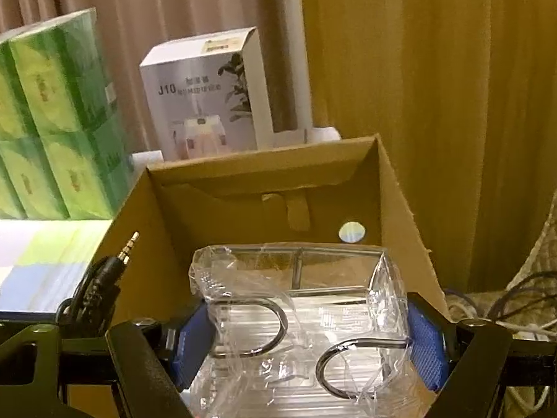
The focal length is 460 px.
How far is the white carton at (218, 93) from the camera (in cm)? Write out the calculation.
Physical size ≈ 15.3 cm
Endpoints: (148, 104), (266, 86)
Size in the image = √((266 - 148)² + (104 - 86)²) = 119 px
Depth = focal length × physical size / size in the image = 460 × 15.3 / 119 = 59.1 cm
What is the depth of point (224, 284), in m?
0.134
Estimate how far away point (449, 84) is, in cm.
72.0
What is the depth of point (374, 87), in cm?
71.4
